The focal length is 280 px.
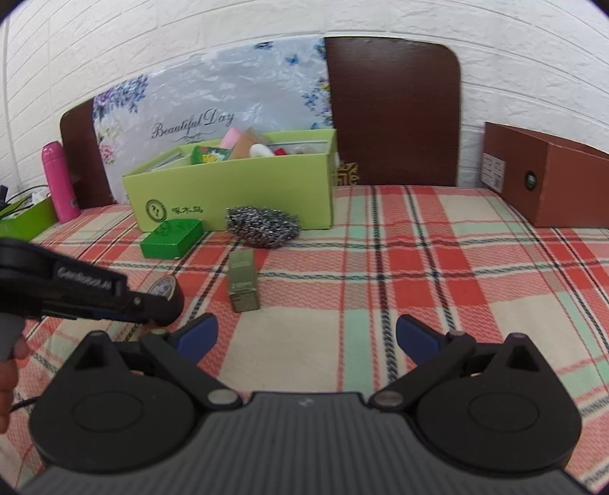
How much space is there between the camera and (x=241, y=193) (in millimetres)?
306

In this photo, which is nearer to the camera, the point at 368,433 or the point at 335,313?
the point at 368,433

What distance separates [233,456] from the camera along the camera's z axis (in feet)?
0.128

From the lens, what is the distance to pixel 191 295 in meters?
0.239

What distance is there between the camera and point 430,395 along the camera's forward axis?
0.054 m

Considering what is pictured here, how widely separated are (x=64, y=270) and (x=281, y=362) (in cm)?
14.2

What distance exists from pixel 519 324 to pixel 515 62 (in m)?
0.451

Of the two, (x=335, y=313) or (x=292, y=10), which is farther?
(x=292, y=10)

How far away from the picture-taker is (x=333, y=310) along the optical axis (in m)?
0.216

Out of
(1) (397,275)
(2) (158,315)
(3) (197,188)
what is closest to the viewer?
(2) (158,315)

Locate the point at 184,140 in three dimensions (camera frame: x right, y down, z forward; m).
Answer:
(-0.214, -0.191, 0.444)

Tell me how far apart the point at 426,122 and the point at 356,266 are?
0.913 ft

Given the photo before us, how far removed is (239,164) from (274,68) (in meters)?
0.204

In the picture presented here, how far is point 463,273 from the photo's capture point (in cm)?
23.4

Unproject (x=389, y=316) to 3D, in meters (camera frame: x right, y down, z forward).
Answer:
(0.063, 0.052, 0.202)

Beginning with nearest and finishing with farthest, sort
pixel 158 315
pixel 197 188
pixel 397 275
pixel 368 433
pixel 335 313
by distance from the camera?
pixel 368 433 < pixel 158 315 < pixel 335 313 < pixel 397 275 < pixel 197 188

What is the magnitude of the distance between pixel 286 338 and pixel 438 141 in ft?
1.235

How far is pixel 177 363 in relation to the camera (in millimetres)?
68

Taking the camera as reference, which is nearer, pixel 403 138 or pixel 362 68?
pixel 362 68

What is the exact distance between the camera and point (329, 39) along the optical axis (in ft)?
1.115

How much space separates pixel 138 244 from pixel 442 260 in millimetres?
367

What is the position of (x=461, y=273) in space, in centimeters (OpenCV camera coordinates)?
(14.4, 2.3, 23.4)

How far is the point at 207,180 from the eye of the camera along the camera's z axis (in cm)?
30.3
